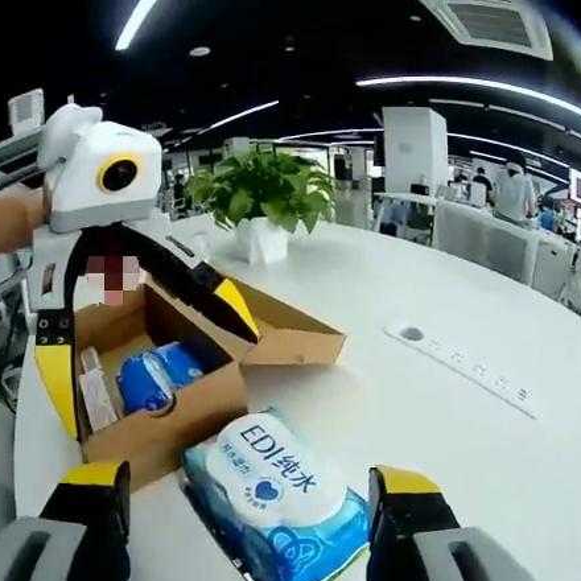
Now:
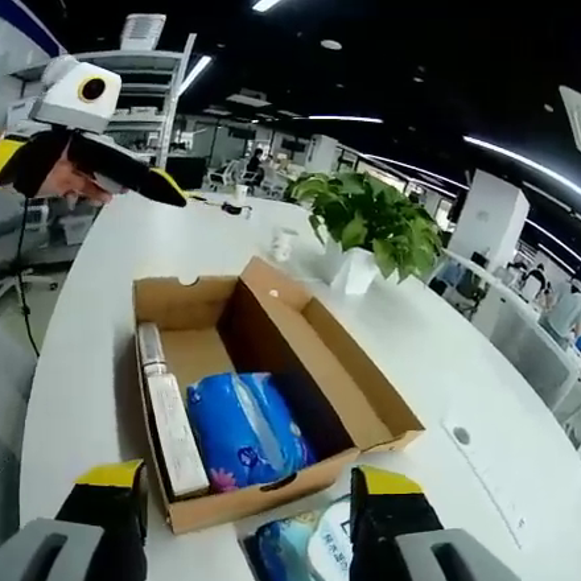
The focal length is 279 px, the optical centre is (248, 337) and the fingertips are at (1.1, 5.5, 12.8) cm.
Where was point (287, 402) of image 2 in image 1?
[192, 357]
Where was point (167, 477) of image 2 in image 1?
[89, 428]
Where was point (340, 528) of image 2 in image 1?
[240, 438]
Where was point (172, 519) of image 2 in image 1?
[86, 451]
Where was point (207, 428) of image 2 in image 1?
[127, 396]
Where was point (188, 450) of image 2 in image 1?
[106, 412]
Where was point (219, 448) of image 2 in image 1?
[135, 406]
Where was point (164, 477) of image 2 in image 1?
[86, 429]
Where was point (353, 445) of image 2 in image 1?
[231, 360]
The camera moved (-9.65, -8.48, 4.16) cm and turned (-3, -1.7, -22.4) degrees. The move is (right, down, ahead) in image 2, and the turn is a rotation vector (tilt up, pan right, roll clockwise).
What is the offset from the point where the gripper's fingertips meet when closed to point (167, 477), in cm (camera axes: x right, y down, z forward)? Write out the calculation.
In image 1: (89, 428)
Lens distortion: too large to triangulate
Estimated depth: about 18.5 cm
Right of the camera: about -6.2 cm
Down from the camera: about 10.6 cm
Offset = (right, down, depth) - fingertips = (-6.2, 10.6, 18.5) - (1.1, 5.5, 12.8) = (-7.3, 5.1, 5.7) cm
Is that point where the fingertips would close? no
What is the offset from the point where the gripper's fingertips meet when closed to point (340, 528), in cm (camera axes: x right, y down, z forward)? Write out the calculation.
In image 1: (240, 438)
Lens distortion: too large to triangulate
Estimated depth: about 16.5 cm
Right of the camera: about 6.8 cm
Down from the camera: about 14.4 cm
Offset = (right, down, depth) - fingertips = (6.8, 14.4, 16.5) - (1.1, 5.5, 12.8) = (5.7, 8.9, 3.7) cm
Is that point where the fingertips would close? no
